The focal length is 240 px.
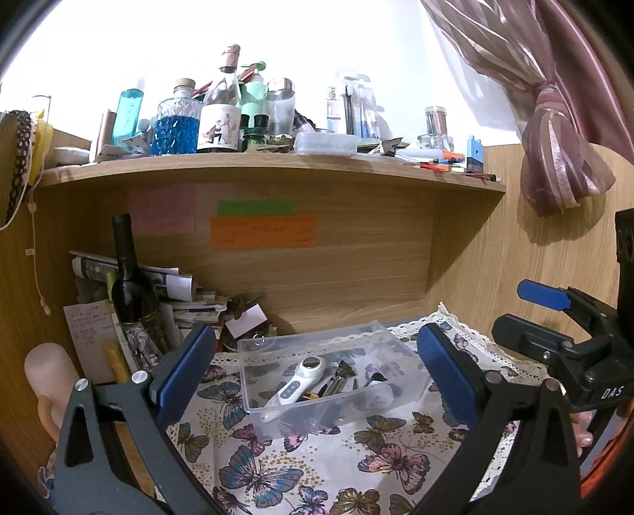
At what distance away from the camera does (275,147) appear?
0.245 metres

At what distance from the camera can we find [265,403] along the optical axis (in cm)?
31.7

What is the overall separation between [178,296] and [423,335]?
34.8cm

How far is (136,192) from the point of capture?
0.362 m

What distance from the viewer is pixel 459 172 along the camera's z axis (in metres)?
0.319

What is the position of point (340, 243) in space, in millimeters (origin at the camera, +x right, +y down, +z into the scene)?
(50, -26, 517)

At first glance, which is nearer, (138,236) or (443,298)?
(138,236)

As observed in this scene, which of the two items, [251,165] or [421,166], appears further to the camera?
[421,166]

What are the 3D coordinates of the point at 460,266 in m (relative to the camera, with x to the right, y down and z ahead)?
(0.333, 0.024, 0.493)

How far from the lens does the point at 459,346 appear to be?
0.448m

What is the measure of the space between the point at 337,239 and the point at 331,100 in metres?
0.289

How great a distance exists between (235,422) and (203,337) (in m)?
0.271

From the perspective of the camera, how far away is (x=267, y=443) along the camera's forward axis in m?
0.241

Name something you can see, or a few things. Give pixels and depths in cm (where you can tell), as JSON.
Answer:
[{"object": "clear plastic box", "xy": [317, 344]}, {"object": "curtain", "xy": [554, 159]}, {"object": "dark wine bottle", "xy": [129, 285], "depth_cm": 24.3}, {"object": "butterfly cloth", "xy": [276, 468]}, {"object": "pink cylinder", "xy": [52, 376]}]

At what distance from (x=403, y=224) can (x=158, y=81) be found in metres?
0.656

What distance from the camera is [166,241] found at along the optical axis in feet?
1.329

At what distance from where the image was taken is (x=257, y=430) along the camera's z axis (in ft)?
0.776

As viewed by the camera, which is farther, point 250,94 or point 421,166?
point 250,94
